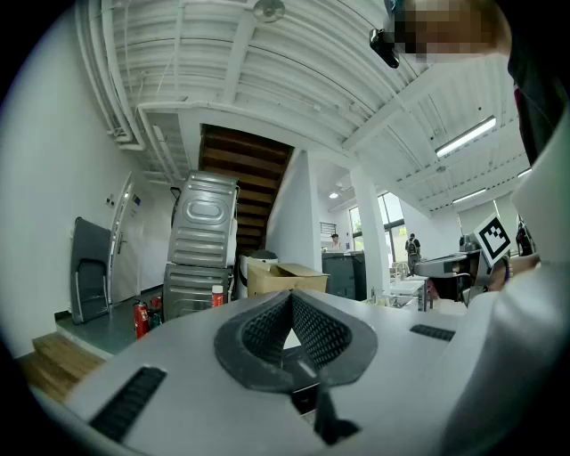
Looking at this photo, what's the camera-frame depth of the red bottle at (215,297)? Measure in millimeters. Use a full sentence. Seen from the camera, the red bottle at (215,297) lies at a depth of 646 millimeters.
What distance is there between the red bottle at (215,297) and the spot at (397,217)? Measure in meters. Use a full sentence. The 3D distance between the red bottle at (215,297) and the spot at (397,217) comes to 8.212 meters.
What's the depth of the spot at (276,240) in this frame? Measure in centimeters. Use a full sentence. The spot at (276,240) is at a depth of 239.8 centimeters.
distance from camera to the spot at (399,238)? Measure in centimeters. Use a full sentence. From the viewpoint of this photo, the spot at (399,238) is 581.3 centimeters away.
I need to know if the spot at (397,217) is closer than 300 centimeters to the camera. No
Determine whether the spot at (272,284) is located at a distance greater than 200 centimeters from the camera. No
